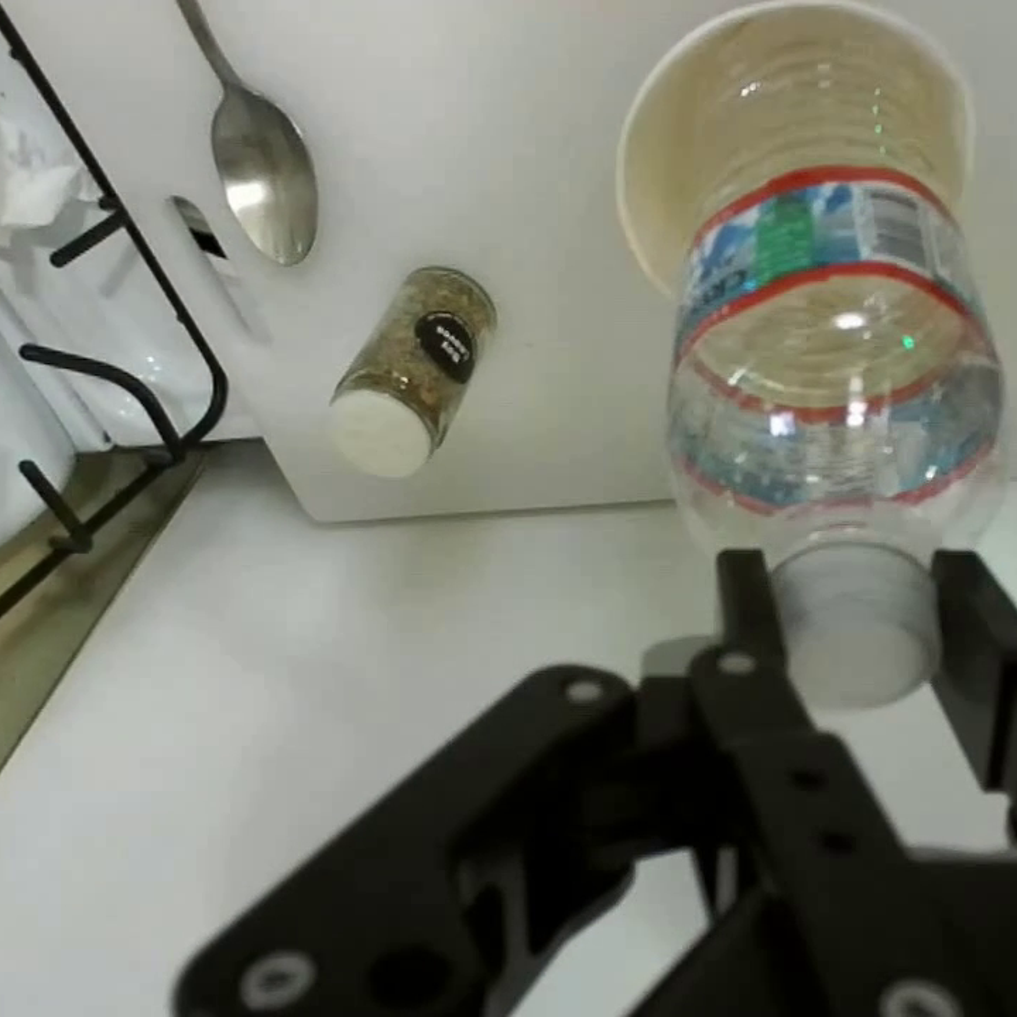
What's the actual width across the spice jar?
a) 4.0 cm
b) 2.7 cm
a
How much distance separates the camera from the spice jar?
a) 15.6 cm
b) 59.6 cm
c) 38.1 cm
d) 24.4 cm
c
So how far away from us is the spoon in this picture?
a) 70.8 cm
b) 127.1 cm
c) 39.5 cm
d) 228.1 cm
c
